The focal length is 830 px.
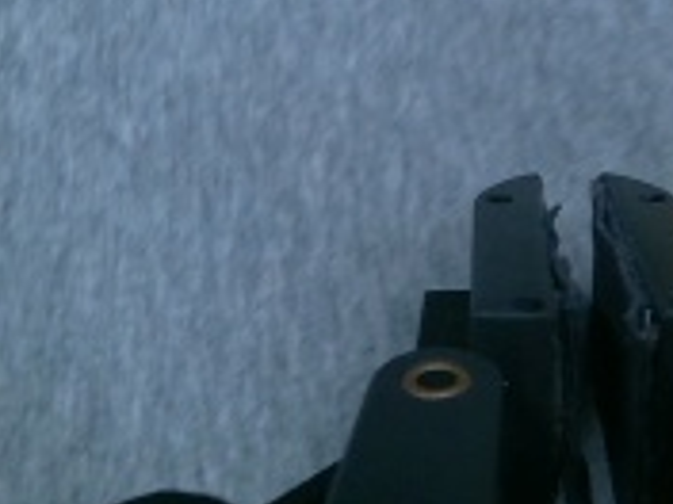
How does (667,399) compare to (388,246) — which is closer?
(667,399)

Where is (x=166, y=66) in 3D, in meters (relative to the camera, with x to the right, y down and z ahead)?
(-0.025, -0.028, 0.131)

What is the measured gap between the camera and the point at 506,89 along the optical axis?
0.407ft

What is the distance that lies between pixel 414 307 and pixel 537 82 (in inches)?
1.64

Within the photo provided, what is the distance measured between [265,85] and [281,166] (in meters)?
0.014

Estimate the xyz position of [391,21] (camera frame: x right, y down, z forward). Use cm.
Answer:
(0.9, -3.7, 13.0)

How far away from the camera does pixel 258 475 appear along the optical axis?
0.333 feet

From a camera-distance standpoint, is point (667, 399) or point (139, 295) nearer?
point (667, 399)

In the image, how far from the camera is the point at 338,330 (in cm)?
11.4

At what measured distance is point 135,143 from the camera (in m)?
0.127

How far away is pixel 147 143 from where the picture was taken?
12.7 centimetres

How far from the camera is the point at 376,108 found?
4.92 inches

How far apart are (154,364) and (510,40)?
0.230 ft

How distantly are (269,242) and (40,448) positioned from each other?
0.037 m

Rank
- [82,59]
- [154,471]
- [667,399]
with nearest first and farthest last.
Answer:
1. [667,399]
2. [154,471]
3. [82,59]

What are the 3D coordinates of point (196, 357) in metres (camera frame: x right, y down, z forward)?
(-0.017, 0.013, 0.115)

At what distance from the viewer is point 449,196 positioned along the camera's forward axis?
11.9cm

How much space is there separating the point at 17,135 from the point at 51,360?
34mm

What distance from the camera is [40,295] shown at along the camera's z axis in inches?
4.74

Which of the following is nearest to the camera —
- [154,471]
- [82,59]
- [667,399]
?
[667,399]

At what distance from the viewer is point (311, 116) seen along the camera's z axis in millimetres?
126

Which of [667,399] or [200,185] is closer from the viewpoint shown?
[667,399]

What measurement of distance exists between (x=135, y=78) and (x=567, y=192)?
6.8cm
